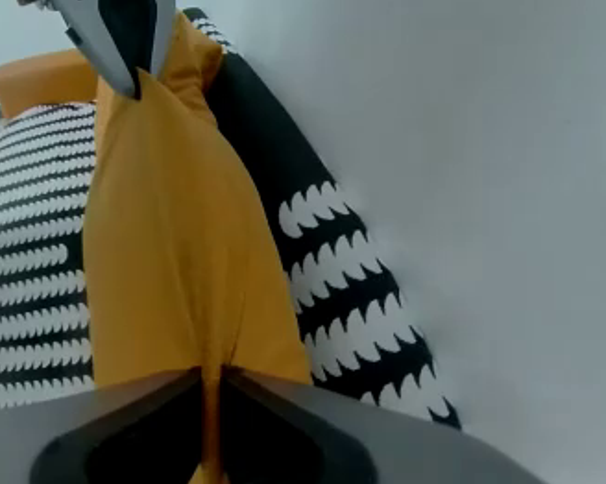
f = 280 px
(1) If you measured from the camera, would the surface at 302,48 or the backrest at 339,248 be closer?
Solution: That's the backrest at 339,248.
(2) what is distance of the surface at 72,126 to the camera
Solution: Close to 57 cm.
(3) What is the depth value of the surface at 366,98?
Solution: About 27 cm.
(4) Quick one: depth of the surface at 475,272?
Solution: That's 22 cm.
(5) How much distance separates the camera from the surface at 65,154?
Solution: Approximately 51 cm.
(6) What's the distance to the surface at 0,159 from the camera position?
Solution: About 44 cm from the camera.
